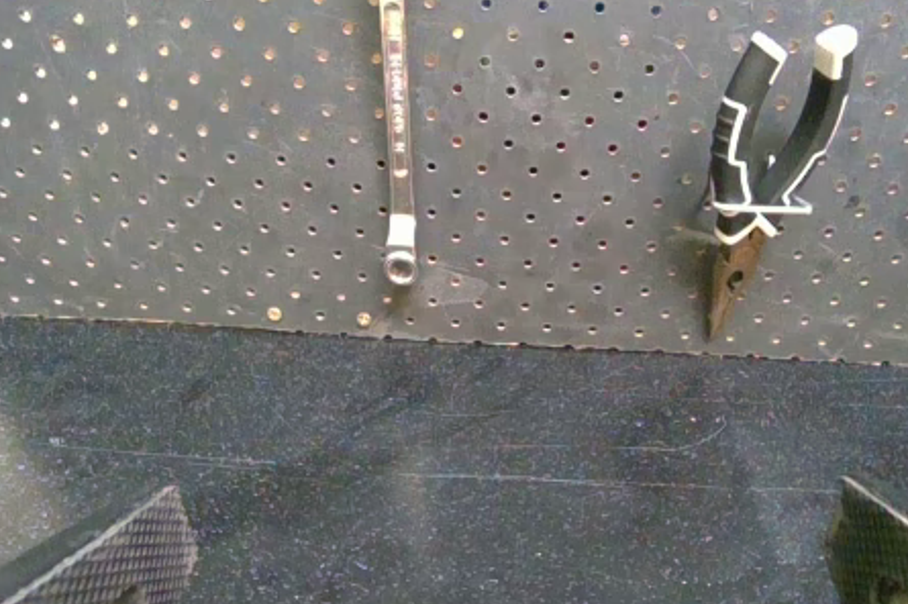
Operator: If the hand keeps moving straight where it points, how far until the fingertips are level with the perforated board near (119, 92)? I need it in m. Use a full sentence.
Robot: The axial distance from the jaws to the perforated board near (119, 92) is 0.251 meters.
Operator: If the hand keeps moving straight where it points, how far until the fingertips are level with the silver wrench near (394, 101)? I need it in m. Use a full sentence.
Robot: The axial distance from the jaws to the silver wrench near (394, 101) is 0.241 meters.
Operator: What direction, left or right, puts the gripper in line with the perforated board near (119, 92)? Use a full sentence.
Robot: Relative to the end effector, the perforated board near (119, 92) falls on the left.
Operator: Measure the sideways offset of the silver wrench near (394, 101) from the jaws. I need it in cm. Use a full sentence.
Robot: Relative to the jaws, the side-to-side position of the silver wrench near (394, 101) is 6.2 centimeters left.
